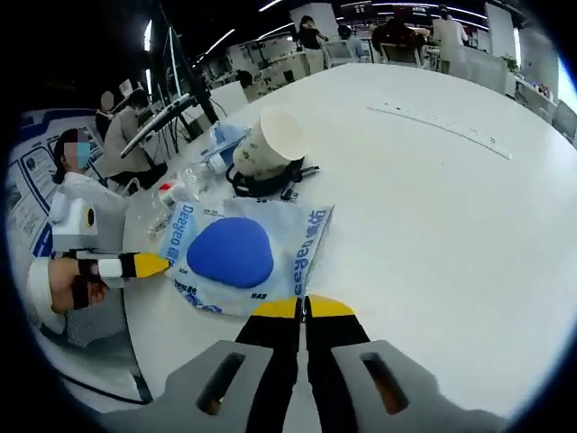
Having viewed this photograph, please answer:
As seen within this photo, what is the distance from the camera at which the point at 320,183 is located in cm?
21.9

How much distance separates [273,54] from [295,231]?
5.34m

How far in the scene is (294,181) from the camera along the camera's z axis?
0.22 meters

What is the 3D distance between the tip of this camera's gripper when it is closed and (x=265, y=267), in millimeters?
48

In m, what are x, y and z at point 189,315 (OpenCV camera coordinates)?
(-0.114, 0.109, 0.151)

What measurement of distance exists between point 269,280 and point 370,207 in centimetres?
11.7

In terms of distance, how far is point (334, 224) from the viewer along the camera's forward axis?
17.9 centimetres

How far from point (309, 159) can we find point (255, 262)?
162 mm

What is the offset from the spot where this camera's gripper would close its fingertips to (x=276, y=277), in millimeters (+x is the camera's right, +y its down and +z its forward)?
(-31, 1, 24)

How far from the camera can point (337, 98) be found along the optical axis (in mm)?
398

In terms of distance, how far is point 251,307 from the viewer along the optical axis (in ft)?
0.46

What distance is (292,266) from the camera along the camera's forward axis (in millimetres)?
154

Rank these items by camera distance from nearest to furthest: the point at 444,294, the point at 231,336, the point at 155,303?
the point at 444,294, the point at 231,336, the point at 155,303

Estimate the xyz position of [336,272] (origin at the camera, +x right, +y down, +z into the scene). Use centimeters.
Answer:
(3.0, 5.1, 14.8)

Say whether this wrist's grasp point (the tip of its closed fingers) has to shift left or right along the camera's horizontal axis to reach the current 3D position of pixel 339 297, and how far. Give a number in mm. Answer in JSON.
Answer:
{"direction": "right", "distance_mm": 19}

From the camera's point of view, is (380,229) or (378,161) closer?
(380,229)

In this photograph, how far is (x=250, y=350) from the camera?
0.05 meters

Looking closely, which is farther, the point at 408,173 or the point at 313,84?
the point at 313,84

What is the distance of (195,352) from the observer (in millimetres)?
123

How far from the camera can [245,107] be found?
0.57 metres

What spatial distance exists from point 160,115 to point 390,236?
59.9 cm

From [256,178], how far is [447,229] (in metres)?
0.22

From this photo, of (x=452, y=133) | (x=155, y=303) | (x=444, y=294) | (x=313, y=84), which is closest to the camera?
(x=444, y=294)

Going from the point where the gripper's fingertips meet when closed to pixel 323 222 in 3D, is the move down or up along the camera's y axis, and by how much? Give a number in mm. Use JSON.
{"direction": "up", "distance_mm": 45}

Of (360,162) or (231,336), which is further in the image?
(360,162)

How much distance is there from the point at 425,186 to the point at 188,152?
1.834ft

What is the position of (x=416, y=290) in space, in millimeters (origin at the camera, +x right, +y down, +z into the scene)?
(90, 62, 116)
